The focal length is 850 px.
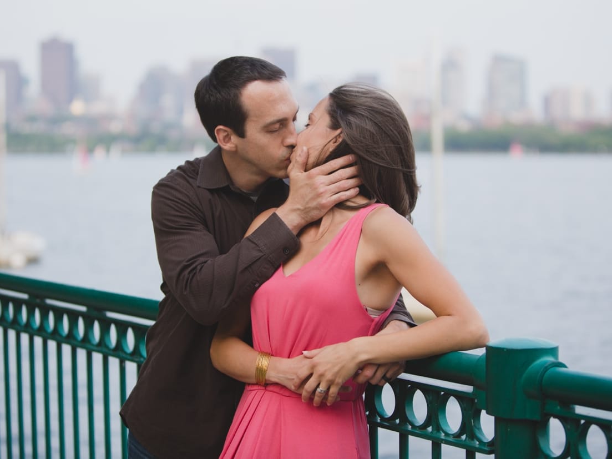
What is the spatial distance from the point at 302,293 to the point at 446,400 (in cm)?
51

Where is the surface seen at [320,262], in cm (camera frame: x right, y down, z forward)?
(4, 8, 214)

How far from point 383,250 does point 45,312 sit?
84.3 inches

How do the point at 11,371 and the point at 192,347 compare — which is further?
the point at 11,371

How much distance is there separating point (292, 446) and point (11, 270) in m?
41.6

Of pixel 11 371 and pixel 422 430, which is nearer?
pixel 422 430

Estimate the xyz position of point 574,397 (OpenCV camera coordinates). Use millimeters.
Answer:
(605, 379, 1917)

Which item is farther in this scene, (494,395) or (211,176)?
(211,176)

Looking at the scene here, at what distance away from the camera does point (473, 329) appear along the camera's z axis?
6.75 feet

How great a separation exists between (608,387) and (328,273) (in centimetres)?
70

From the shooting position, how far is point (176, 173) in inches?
100

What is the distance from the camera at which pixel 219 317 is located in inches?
89.3

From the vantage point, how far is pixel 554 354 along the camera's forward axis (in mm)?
2044

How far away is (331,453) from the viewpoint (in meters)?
2.17

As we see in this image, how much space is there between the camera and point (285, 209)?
227 cm

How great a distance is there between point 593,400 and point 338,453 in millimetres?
661

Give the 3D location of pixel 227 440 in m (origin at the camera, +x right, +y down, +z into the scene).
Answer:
(-0.22, 0.58, 2.34)

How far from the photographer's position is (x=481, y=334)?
2.07 metres

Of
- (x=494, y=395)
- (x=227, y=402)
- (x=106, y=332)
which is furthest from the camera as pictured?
(x=106, y=332)

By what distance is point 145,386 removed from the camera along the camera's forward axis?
2589mm

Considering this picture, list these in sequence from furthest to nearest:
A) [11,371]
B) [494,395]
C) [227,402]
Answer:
1. [11,371]
2. [227,402]
3. [494,395]

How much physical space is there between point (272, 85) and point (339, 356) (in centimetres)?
86

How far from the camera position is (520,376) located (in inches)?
79.2
